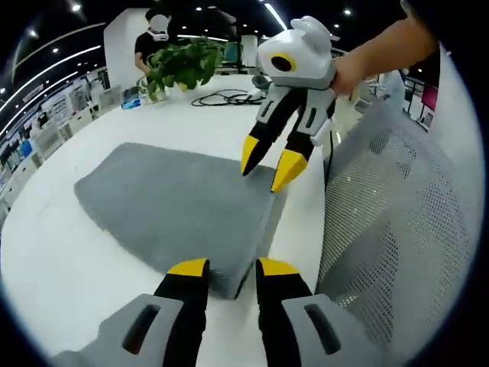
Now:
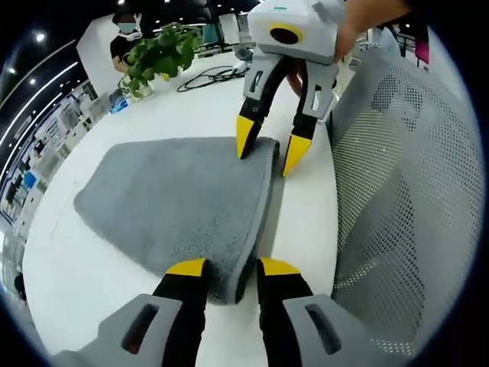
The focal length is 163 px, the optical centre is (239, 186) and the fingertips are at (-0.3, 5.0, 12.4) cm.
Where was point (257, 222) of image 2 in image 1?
[259, 237]
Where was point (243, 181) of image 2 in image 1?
[248, 202]
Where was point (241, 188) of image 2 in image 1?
[246, 208]
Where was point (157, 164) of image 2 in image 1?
[166, 170]
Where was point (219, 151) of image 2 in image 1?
[227, 172]
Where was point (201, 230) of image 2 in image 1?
[205, 238]
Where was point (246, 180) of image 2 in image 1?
[251, 202]
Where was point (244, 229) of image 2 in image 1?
[246, 242]
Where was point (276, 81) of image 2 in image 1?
[287, 112]
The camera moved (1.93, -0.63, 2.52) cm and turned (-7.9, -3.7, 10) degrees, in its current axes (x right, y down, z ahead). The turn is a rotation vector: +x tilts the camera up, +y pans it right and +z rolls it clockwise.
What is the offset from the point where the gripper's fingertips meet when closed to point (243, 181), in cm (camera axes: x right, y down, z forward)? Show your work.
In image 1: (248, 202)
Lens distortion: small
Without the rotation = (248, 202) rotated by (7.9, 3.7, -10) degrees = (259, 177)
Shift in x = 259 − 243 = 16 px
Pixels from centre = 259 − 239 = 20 px
Depth = (focal length × move right − pixels from centre × move ahead) / shift = (163 × 1.93 − 20 × 2.52) / 16 = (314.59 − 50.4) / 16 = 264.19 / 16 = 16.5 cm
Right of the camera = (x − centre x) × depth / focal length = (243 − 239) × 16.5 / 163 = 0.4 cm
Down from the camera = (y − centre y) × depth / focal length = (181 − 186) × 16.5 / 163 = -0.5 cm
From the fingertips = (right, down, depth) − fingertips = (0.4, -0.5, 16.5) − (-0.3, 5.0, 12.4) = (0.7, -5.5, 4.1) cm
Between the fingers? no
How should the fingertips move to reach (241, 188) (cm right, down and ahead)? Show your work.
In image 1: (246, 208)
Lens distortion: small
Without the rotation = (246, 208) rotated by (7.9, 3.7, -10) degrees = (258, 183)
Shift in x = 258 − 241 = 17 px
Pixels from centre = 258 − 239 = 19 px
Depth = (focal length × move right − pixels from centre × move ahead) / shift = (163 × 1.93 − 19 × 2.52) / 17 = (314.59 − 47.88) / 17 = 266.71 / 17 = 15.7 cm
Right of the camera = (x − centre x) × depth / focal length = (241 − 239) × 15.7 / 163 = 0.2 cm
Down from the camera = (y − centre y) × depth / focal length = (188 − 186) × 15.7 / 163 = 0.2 cm
From the fingertips = (right, down, depth) − fingertips = (0.2, 0.2, 15.7) − (-0.3, 5.0, 12.4) = (0.5, -4.8, 3.3) cm
Between the fingers? no
